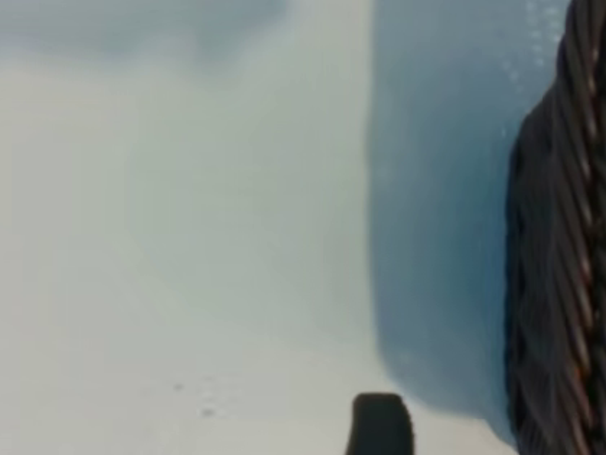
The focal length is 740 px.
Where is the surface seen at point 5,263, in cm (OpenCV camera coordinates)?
(-9.3, 1.1, 23.4)

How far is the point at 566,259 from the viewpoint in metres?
0.182

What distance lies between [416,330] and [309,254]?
4.6cm

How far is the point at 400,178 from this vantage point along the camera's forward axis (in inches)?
10.22

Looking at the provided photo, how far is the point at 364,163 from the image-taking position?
25.7cm

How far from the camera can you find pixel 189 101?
0.244m

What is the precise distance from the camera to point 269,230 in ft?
0.821

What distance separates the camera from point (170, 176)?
0.243m

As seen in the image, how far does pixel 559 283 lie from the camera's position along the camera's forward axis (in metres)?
0.182

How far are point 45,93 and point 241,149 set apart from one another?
0.064 m

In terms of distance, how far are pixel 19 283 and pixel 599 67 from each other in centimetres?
17.9

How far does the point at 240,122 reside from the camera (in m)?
0.247

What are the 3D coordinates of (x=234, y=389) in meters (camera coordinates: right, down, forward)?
(-0.023, 0.053, 0.249)

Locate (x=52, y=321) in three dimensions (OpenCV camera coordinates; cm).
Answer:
(-7.9, 2.9, 23.7)

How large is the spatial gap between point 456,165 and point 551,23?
0.209ft

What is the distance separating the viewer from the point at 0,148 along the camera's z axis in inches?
9.14

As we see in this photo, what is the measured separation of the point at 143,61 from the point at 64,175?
4.5 cm

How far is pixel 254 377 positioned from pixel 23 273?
81 mm
